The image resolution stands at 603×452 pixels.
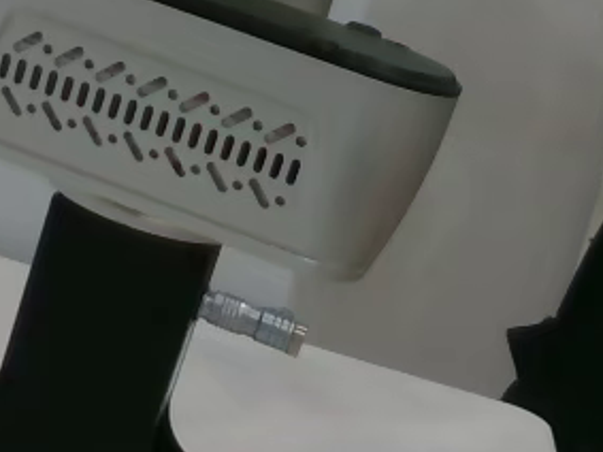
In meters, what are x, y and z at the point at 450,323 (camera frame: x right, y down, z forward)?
(0.206, 0.134, 1.859)

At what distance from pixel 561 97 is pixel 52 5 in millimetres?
1601

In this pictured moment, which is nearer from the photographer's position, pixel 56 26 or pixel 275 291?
pixel 56 26

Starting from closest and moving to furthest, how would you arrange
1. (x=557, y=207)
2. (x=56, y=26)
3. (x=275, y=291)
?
(x=56, y=26) < (x=275, y=291) < (x=557, y=207)

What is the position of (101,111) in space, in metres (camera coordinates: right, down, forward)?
(-0.039, -0.022, 0.252)

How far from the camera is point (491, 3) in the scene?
5.773ft

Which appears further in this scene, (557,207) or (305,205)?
(557,207)

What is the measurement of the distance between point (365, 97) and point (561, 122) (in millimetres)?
1593

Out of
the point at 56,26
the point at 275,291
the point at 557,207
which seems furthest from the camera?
the point at 557,207

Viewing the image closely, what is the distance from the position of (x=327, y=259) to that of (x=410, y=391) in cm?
59.6

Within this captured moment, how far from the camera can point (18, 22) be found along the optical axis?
24.9 cm

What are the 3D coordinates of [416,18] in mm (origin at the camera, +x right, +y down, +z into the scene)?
(155, -281, 1763)

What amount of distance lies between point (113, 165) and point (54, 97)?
1.8cm

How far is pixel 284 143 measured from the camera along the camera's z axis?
25.1 cm

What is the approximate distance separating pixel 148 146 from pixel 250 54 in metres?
0.027

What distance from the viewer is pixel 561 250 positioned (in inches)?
72.32

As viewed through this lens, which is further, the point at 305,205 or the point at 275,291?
the point at 275,291

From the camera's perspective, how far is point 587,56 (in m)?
1.780

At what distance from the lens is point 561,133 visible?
1804mm

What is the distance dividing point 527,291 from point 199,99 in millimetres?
1637

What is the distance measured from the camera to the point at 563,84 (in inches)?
70.40

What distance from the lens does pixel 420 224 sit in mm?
1824

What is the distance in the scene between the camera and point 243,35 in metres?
0.246
